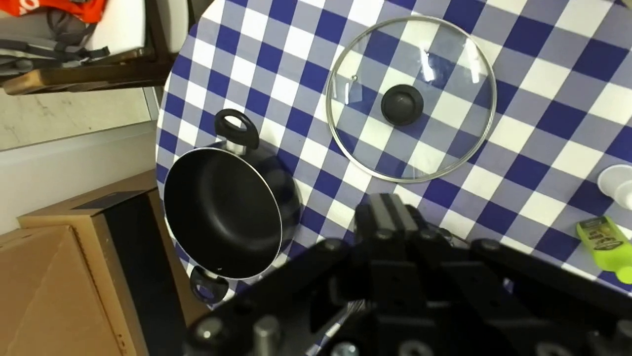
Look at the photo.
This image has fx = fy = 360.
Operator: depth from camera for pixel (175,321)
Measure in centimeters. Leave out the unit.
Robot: 116.7
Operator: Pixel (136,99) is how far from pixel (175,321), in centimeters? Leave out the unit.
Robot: 116.5
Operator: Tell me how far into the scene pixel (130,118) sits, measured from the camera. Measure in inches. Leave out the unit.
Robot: 73.5
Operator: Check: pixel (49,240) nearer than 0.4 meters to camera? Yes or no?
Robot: No
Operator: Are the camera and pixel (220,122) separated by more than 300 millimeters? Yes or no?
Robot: Yes
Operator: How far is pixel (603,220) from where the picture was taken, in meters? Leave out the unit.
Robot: 0.485
